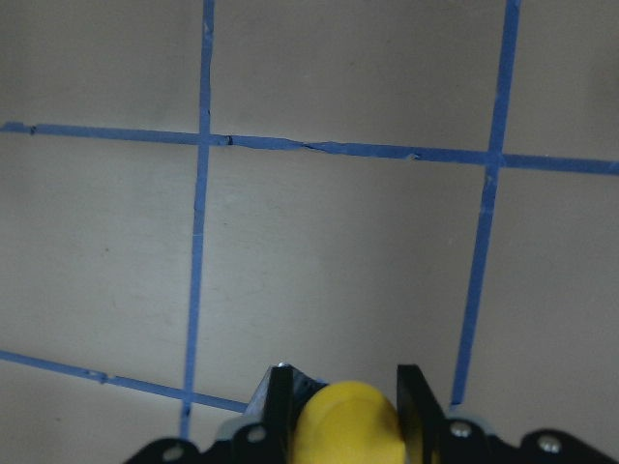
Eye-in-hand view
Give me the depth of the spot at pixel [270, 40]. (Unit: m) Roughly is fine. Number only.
0.36

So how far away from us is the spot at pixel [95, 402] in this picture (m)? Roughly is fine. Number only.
0.45

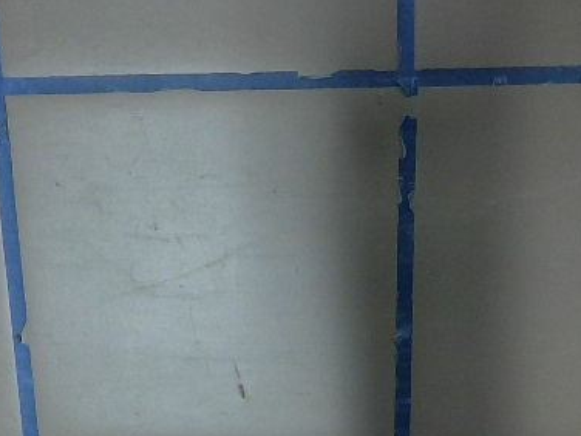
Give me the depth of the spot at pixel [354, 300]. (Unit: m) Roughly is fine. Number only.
0.44

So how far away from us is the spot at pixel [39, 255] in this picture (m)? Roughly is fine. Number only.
0.44

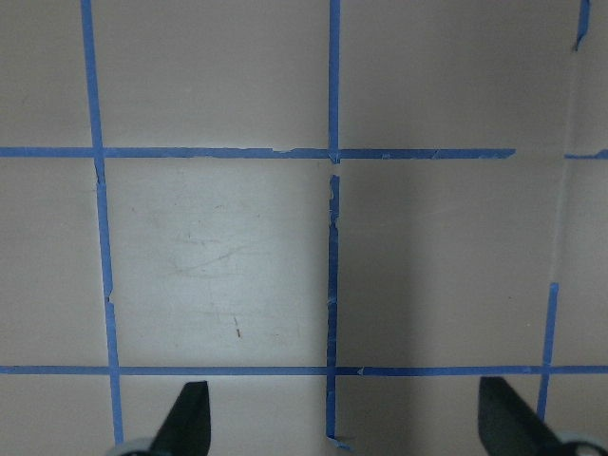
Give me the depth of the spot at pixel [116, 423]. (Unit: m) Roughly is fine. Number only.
0.50

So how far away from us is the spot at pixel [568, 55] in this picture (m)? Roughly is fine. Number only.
0.44

